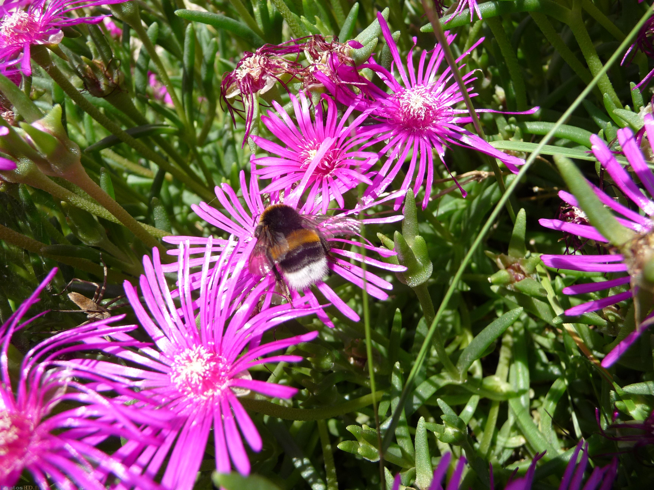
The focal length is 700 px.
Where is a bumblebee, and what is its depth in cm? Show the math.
Location: (296, 244)
Endpoints: (249, 260), (360, 226)
Size in pixels = sqrt((360 - 249)**2 + (260 - 226)**2) = 116 px
True size ~ 1.9 cm
Depth = focal length * true size / size in pixels = 700 * 1.9 / 116 = 11.5 cm
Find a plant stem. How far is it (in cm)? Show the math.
Location: (108, 123)
Endpoints: (31, 54), (209, 200)
Size in pixels = sqrt((209 - 31)**2 + (200 - 54)**2) = 230 px
True size ~ 4.8 cm
Depth = focal length * true size / size in pixels = 700 * 4.8 / 230 = 14.6 cm
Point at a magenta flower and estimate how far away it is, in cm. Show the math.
Location: (329, 228)
Endpoints: (193, 210), (405, 269)
Size in pixels = sqrt((405 - 193)**2 + (269 - 210)**2) = 220 px
True size ~ 3.9 cm
Depth = focal length * true size / size in pixels = 700 * 3.9 / 220 = 12.4 cm
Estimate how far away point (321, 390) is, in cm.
12.6
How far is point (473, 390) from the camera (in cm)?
13.3
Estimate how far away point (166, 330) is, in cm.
11.8
